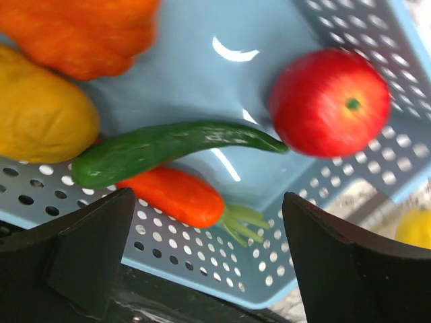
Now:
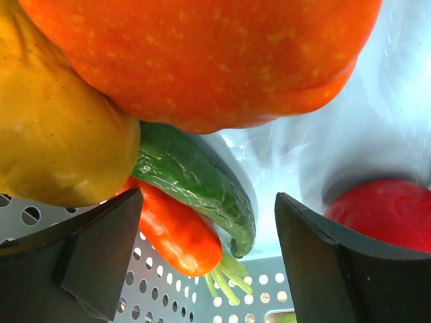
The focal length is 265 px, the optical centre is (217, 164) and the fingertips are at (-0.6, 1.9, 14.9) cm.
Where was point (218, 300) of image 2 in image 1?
[256, 251]
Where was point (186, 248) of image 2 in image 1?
[187, 200]
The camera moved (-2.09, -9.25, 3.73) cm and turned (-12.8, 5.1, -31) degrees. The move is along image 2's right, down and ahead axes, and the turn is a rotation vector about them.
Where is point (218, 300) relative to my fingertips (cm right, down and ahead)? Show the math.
In image 1: (256, 251)
Lens distortion: small
With the camera's turn undone = (256, 251) rotated by (12.8, -5.1, 31) degrees = (199, 192)
Disparity in y = 192 − 300 = -108 px
Pixels from centre = 192 − 164 = 28 px
Depth = (focal length × move down − pixels from centre × move ahead) / disparity = (265 × (-9.25) − 28 × 3.73) / (-108) = (-2451.25 − 104.44) / (-108) = -2555.69 / (-108) = 23.7 cm
Right of the camera = (x − centre x) × depth / focal length = (218 − 217) × 23.7 / 265 = 0.1 cm
Down from the camera = (y − centre y) × depth / focal length = (300 − 164) × 23.7 / 265 = 12.2 cm
From the fingertips = (right, down, depth) − fingertips = (0.1, 12.2, 23.7) − (-0.6, 1.9, 14.9) = (0.7, 10.3, 8.8) cm
Is that point where the fingertips would close? no
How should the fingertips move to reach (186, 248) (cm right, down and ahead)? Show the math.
In image 1: (187, 200)
Lens distortion: small
With the camera's turn undone = (187, 200) rotated by (12.8, -5.1, 31) degrees = (165, 116)
Disparity in y = 116 − 248 = -132 px
Pixels from centre = 116 − 164 = -48 px
Depth = (focal length × move down − pixels from centre × move ahead) / disparity = (265 × (-9.25) − (-48) × 3.73) / (-132) = (-2451.25 − (-179.04)) / (-132) = -2272.21 / (-132) = 17.2 cm
Right of the camera = (x − centre x) × depth / focal length = (186 − 217) × 17.2 / 265 = -2.0 cm
Down from the camera = (y − centre y) × depth / focal length = (248 − 164) × 17.2 / 265 = 5.5 cm
From the fingertips = (right, down, depth) − fingertips = (-2.0, 5.5, 17.2) − (-0.6, 1.9, 14.9) = (-1.4, 3.6, 2.3) cm
Is that point where the fingertips would close? no
